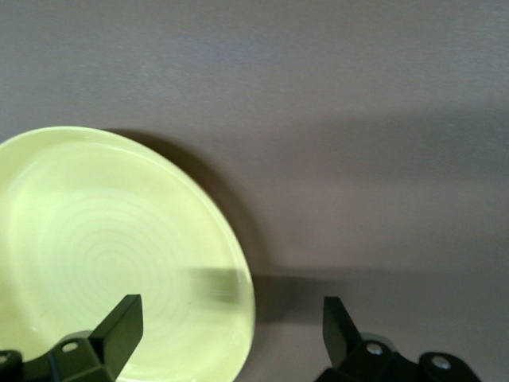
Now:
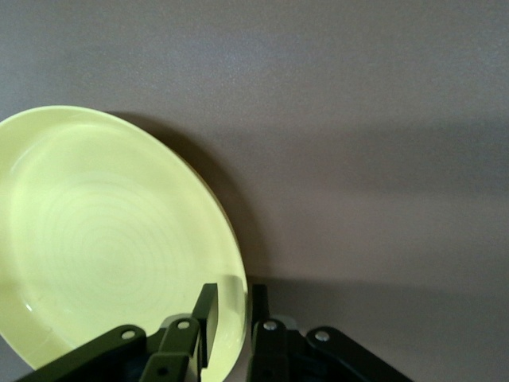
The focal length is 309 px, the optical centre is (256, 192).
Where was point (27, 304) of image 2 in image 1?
[29, 322]
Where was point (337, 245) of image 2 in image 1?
[332, 241]
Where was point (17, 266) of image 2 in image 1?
[17, 284]
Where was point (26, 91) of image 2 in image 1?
[23, 112]
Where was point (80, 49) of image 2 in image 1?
[78, 70]
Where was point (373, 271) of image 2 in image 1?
[366, 263]
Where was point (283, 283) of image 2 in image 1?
[284, 281]
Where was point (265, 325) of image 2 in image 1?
on the gripper
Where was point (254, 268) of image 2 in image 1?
[256, 269]
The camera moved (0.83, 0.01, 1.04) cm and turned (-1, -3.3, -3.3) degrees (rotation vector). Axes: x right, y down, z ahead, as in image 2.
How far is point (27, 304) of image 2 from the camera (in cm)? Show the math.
In image 1: (29, 322)
Lens distortion: small
Corrected for the turn = (29, 322) rotated by (1, 3.3, 3.3) degrees = (50, 299)
Parallax in x = 50 − 27 = 23 px
Pixels from centre = 50 − 256 = -206 px
Depth = (focal length × move right − pixels from centre × move ahead) / parallax = (309 × 0.83 − (-206) × 1.04) / 23 = (256.47 − (-214.24)) / 23 = 470.71 / 23 = 20.5 cm
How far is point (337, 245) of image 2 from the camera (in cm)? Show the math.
In image 1: (332, 241)
Lens distortion: small
Corrected for the turn = (332, 241) rotated by (1, 3.3, 3.3) degrees = (348, 241)
Parallax in x = 348 − 337 = 11 px
Pixels from centre = 348 − 256 = 92 px
Depth = (focal length × move right − pixels from centre × move ahead) / parallax = (309 × 0.83 − 92 × 1.04) / 11 = (256.47 − 95.68) / 11 = 160.79 / 11 = 14.6 cm
